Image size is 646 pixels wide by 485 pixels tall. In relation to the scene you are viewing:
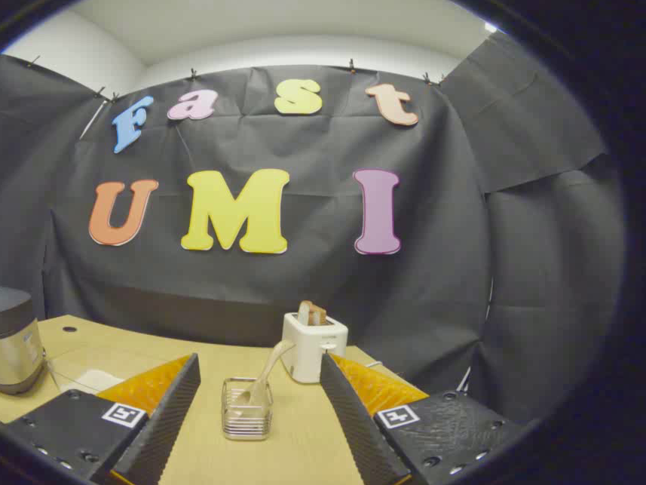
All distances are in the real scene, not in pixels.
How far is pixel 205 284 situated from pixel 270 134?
0.661m

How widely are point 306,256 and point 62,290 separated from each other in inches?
40.37

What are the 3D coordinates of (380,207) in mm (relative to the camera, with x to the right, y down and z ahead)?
(189, -126, 763)

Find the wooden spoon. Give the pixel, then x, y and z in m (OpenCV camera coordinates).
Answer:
[261, 378], at (-0.087, 0.254, 0.330)

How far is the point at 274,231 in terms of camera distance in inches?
29.23

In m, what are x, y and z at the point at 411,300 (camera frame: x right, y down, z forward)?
(0.313, 0.214, 0.766)

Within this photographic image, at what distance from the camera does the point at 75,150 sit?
22.82 inches

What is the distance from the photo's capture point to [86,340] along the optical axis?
0.398 meters

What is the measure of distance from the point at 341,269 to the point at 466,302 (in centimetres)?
49.3

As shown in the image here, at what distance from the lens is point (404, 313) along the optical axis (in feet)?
2.507

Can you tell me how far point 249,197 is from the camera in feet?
2.476

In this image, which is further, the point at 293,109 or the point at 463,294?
the point at 293,109

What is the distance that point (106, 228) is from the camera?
629 millimetres

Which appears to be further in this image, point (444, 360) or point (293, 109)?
point (293, 109)

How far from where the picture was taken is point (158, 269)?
661mm

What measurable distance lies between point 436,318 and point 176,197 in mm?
1039

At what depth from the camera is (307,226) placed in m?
0.754

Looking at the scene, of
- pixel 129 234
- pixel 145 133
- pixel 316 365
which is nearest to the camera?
pixel 316 365
